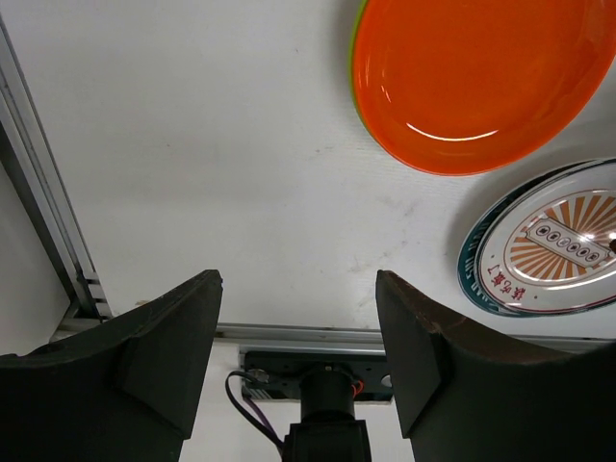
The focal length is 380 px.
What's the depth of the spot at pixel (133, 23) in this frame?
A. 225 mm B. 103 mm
A
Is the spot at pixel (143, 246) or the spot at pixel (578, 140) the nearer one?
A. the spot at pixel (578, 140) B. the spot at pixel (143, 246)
A
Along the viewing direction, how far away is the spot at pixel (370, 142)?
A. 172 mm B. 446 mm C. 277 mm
C
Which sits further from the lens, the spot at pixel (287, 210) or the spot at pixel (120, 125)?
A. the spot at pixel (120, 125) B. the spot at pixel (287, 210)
B
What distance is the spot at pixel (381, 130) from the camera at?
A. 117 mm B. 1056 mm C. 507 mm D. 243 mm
D
